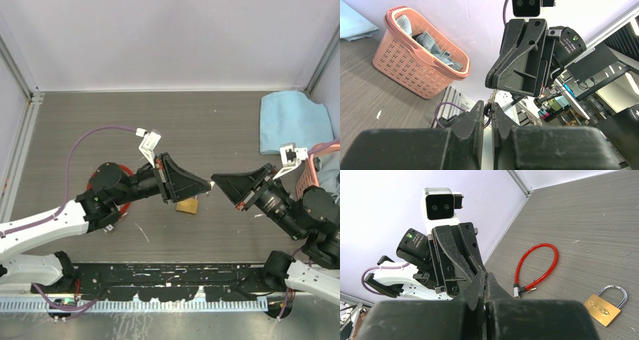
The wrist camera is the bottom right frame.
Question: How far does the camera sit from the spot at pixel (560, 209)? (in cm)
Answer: I'd say 67.4 cm.

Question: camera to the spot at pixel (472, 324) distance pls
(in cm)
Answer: Roughly 4.8 cm.

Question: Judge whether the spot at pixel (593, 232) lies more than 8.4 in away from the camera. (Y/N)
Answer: Y

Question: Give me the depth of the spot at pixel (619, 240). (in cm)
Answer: 43.3 cm, roughly.

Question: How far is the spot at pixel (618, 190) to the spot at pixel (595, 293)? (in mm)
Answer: I get 384 mm.

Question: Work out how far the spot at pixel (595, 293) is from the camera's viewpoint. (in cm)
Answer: 40.4 cm from the camera.

